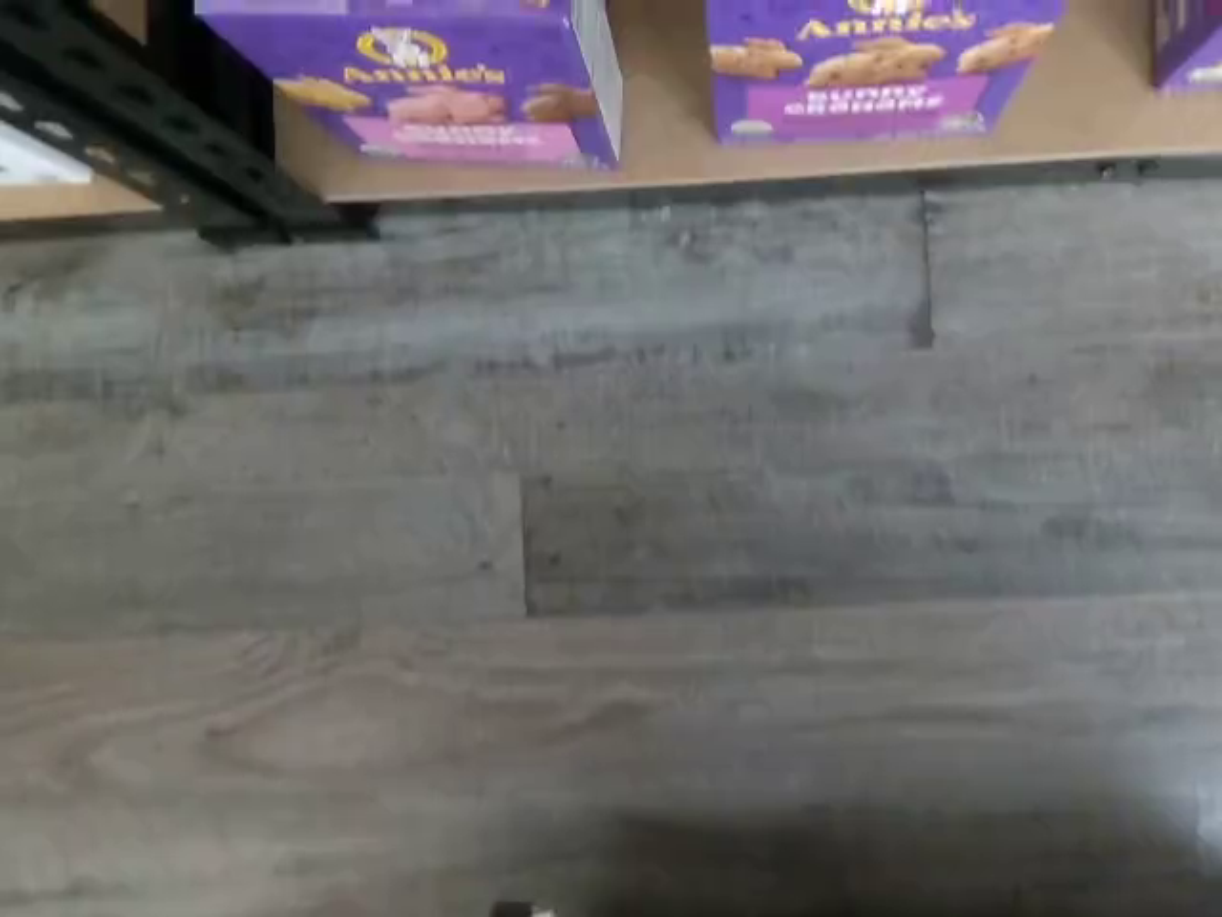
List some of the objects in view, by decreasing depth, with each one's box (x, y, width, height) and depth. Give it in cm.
purple cracker box: [706, 0, 358, 143], 49.6 cm
black metal shelf rack: [0, 0, 376, 245], 49.1 cm
purple cracker box: [197, 0, 425, 166], 47.2 cm

